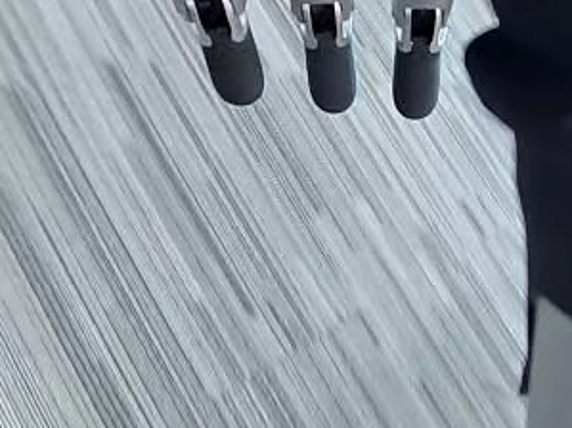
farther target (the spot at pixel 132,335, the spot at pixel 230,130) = The spot at pixel 230,130.
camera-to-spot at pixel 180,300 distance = 77.4 centimetres.
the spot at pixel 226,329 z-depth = 78.8 centimetres.
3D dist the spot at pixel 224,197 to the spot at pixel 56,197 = 22.8 centimetres.
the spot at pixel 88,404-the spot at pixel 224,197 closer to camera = The spot at pixel 88,404.
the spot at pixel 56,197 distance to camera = 75.6 centimetres.
